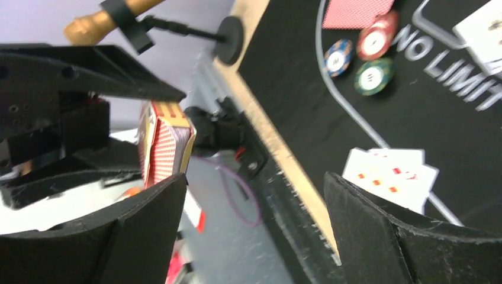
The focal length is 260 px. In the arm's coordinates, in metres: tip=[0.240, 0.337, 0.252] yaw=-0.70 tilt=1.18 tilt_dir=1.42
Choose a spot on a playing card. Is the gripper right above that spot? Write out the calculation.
Playing card: at (478, 29)
Spot straight below the gripper: (413, 180)
Offset right in the picture ~ 0.069 m
Offset up in the picture ~ 0.145 m
Picture right, in the arm's axes = (cos(yaw), sin(yaw)) = (cos(-0.70), sin(-0.70)) = (0.765, -0.644)
Picture up, in the arm's axes = (-sin(yaw), cos(yaw)) = (0.644, 0.765)
Move = offset right * picture right + offset up * picture up = 0.069 * (0.765, -0.644) + 0.145 * (0.644, 0.765) = (0.146, 0.066) m
Target = tip + move = (0.240, 0.337) + (0.146, 0.066) = (0.386, 0.403) m
Distance to move = sqrt(0.146**2 + 0.066**2) = 0.160 m
Lined up (within 0.02 m)? 0.160 >= 0.02, so no
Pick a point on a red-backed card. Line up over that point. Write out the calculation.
Red-backed card: at (351, 14)
Spot straight below the gripper: (413, 180)
Offset right in the picture ~ -0.056 m
Offset up in the picture ~ 0.220 m
Picture right, in the arm's axes = (cos(yaw), sin(yaw)) = (cos(-0.70), sin(-0.70)) = (0.765, -0.644)
Picture up, in the arm's axes = (-sin(yaw), cos(yaw)) = (0.644, 0.765)
Move = offset right * picture right + offset up * picture up = -0.056 * (0.765, -0.644) + 0.220 * (0.644, 0.765) = (0.099, 0.204) m
Target = tip + move = (0.240, 0.337) + (0.099, 0.204) = (0.339, 0.541) m
Distance to move = sqrt(0.099**2 + 0.204**2) = 0.227 m
Lined up before moving (within 0.02 m)? 0.227 >= 0.02, so no
